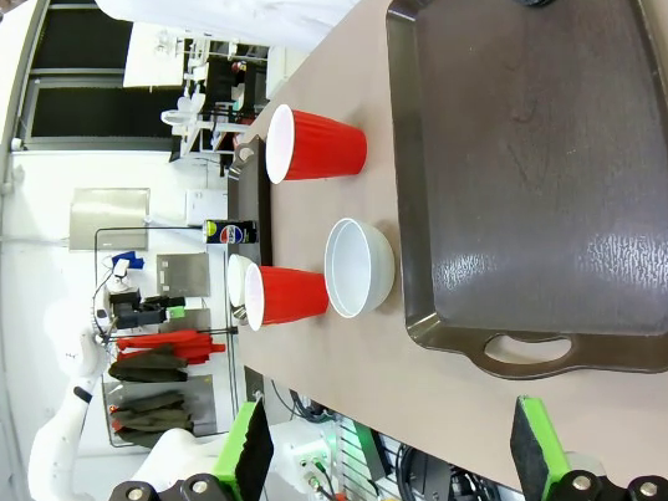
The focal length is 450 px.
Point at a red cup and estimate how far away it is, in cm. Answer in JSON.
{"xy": [310, 146], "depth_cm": 49.8}
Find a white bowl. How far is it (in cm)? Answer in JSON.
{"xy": [233, 267], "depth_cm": 96.4}
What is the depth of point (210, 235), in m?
0.885
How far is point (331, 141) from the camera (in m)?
0.517
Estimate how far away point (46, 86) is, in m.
3.168
